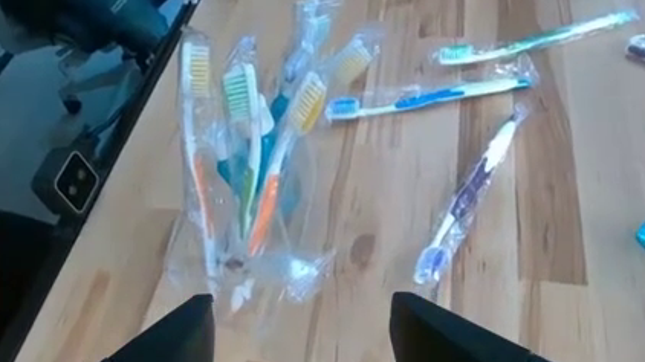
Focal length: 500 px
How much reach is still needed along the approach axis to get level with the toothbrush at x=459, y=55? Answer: I'd say 40.0 centimeters.
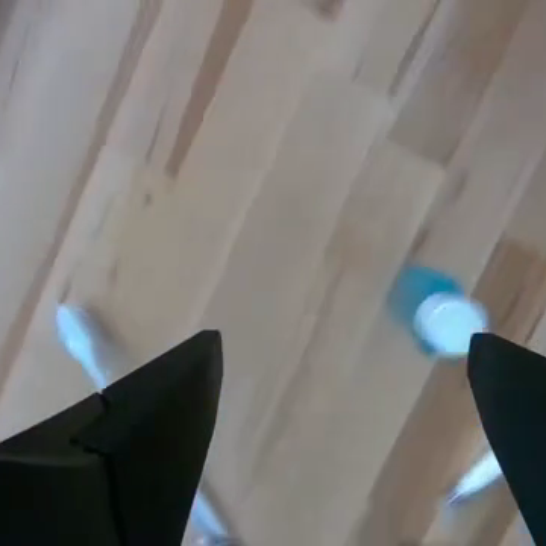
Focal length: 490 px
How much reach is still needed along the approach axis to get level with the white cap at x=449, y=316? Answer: I'd say 7.7 centimeters.
